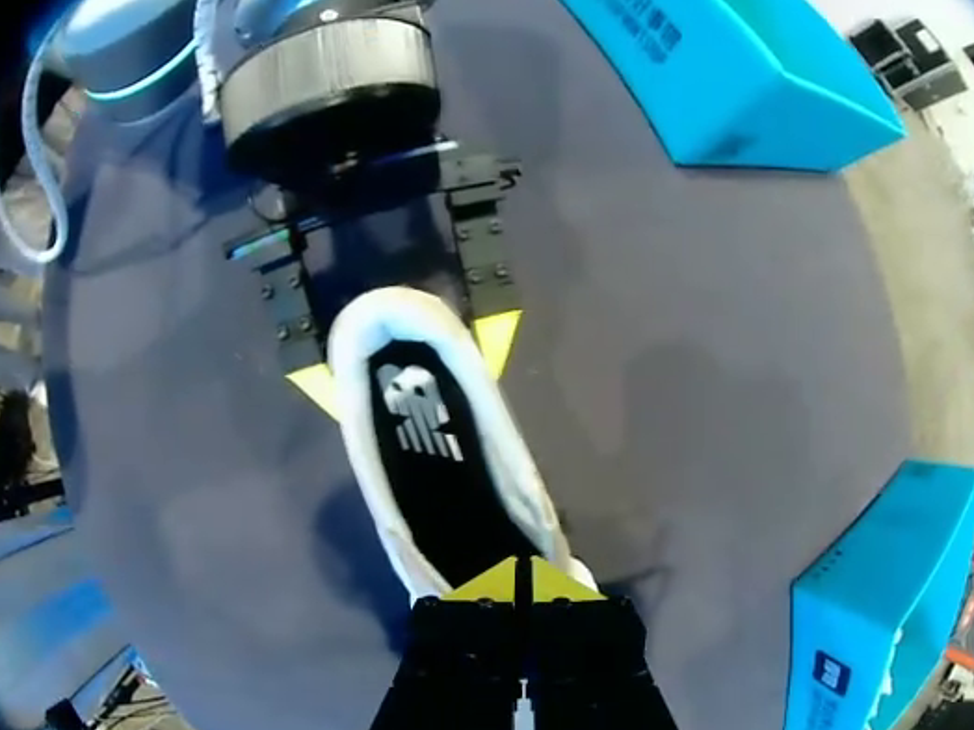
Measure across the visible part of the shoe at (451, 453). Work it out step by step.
Actual size ≈ 6.9 cm
Endpoints: (364, 497), (514, 423)
Size in pixels = √((514 − 364)² + (497 − 423)²) = 167 px
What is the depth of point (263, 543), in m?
0.214
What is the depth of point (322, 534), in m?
0.223
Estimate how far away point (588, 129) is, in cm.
24.9
